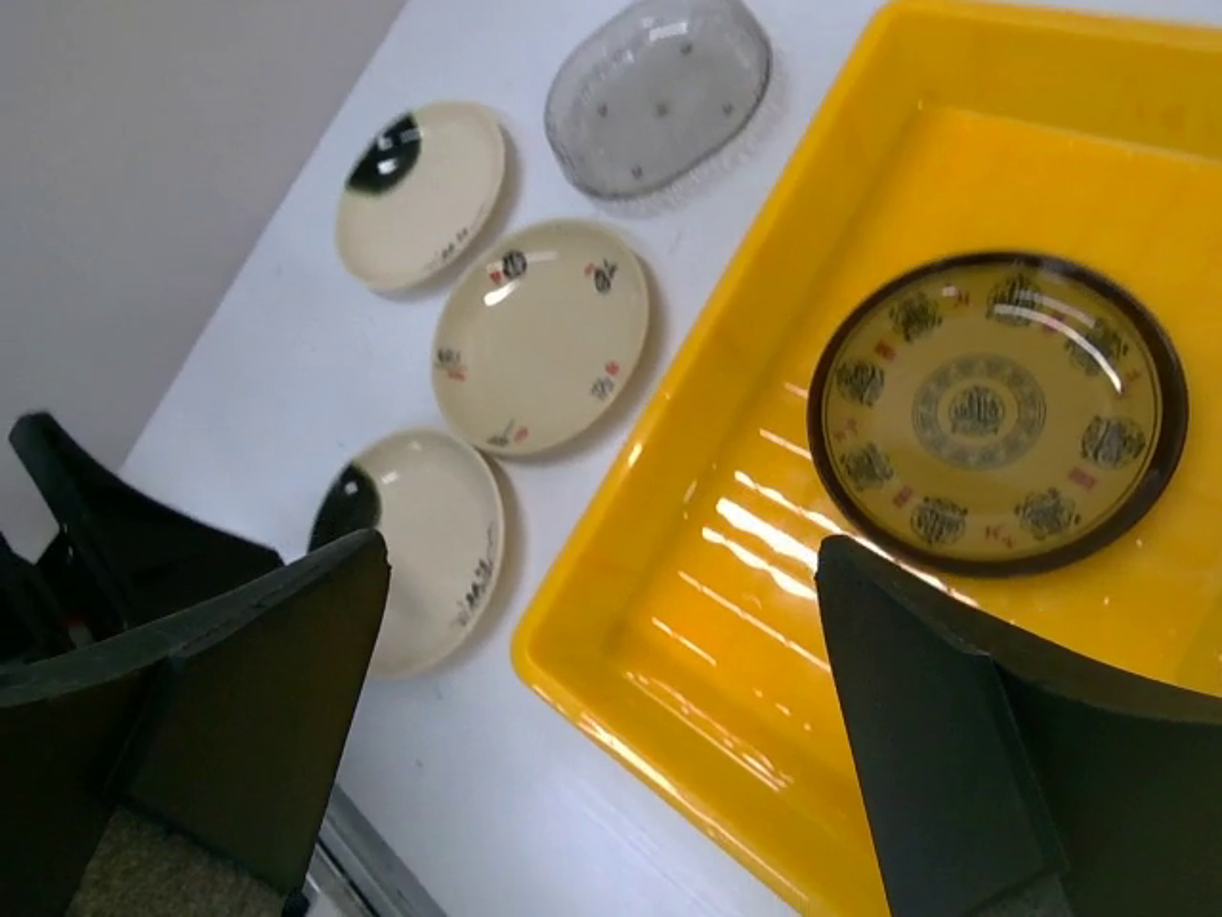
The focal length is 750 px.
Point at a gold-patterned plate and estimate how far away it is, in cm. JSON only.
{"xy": [999, 402], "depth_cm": 33.4}
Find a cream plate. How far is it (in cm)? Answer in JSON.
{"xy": [422, 190], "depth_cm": 55.0}
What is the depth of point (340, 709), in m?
0.13
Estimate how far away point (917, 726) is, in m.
0.10
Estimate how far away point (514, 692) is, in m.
0.41
